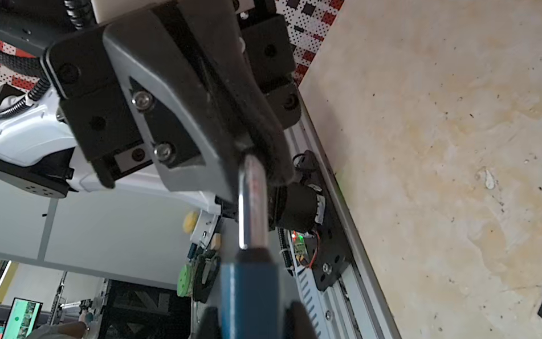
What depth would a depth sensor at the camera report for the point at (144, 32)? Roughly is fine. Answer in a sentence. The point at (144, 32) has a depth from the camera of 126 mm.
If you measured straight from the point at (333, 115) to the point at (253, 239) with a ruler, what would you get? Roughly is fine. Answer in a sentence. The point at (253, 239) lies at a distance from the point at (333, 115) of about 530 mm.
Could you tell me how far apart the point at (142, 122) and the point at (192, 97) really are? Roughly is fine. Answer in a sentence. The distance separating the point at (142, 122) and the point at (192, 97) is roughly 47 mm.
Which is the more faraway one, the point at (333, 115) or the point at (265, 108)? Answer in a sentence. Depth comparison of the point at (333, 115) and the point at (265, 108): the farther is the point at (333, 115).
What's the spatial distance between the point at (144, 32) and the point at (265, 108)? Roughly is fine. Answer in a sentence. The straight-line distance between the point at (144, 32) and the point at (265, 108) is 58 mm.
For this photo, is the point at (142, 122) or the point at (253, 239) closer to the camera? Answer in a sentence. Of the point at (142, 122) and the point at (253, 239), the lower depth value goes to the point at (253, 239).
How far does the camera sit from the point at (171, 282)? Roughly is fine. Tell me briefly. The point at (171, 282) is at a depth of 1112 mm.
